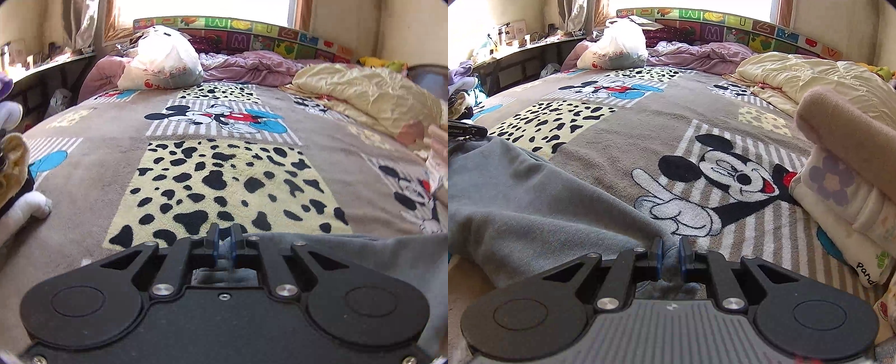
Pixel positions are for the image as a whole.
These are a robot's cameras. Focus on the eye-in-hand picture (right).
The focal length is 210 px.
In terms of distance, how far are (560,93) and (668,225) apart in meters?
0.607

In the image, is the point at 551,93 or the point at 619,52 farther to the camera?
the point at 619,52

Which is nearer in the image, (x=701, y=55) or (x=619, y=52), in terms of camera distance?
(x=619, y=52)

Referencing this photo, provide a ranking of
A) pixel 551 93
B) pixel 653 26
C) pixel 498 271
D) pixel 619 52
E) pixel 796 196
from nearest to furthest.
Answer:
1. pixel 498 271
2. pixel 796 196
3. pixel 551 93
4. pixel 619 52
5. pixel 653 26

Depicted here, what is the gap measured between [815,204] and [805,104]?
12.8cm

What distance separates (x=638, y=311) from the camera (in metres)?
0.052

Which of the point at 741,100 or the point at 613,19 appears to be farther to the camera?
the point at 613,19

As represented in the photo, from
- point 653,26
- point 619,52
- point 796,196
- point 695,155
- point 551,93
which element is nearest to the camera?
point 796,196

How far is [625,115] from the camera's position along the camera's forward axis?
438mm

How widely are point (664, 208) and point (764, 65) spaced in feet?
2.689

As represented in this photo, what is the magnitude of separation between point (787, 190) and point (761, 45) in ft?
4.500

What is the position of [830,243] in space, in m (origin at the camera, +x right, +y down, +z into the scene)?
(0.200, 0.074, 0.207)

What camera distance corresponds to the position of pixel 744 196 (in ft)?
0.862

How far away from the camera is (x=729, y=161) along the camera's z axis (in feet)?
1.059

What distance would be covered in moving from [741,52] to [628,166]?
106.5 centimetres

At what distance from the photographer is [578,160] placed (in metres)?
0.296

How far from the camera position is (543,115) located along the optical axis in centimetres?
43.4

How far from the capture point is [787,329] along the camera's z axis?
0.040m

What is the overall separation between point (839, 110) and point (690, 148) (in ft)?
0.776

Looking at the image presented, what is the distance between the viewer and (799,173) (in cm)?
25.2

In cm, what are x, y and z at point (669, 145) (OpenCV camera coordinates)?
(-0.4, -6.0, 34.9)

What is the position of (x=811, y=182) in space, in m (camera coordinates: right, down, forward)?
(0.156, -0.002, 0.202)

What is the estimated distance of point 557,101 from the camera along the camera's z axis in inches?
20.33
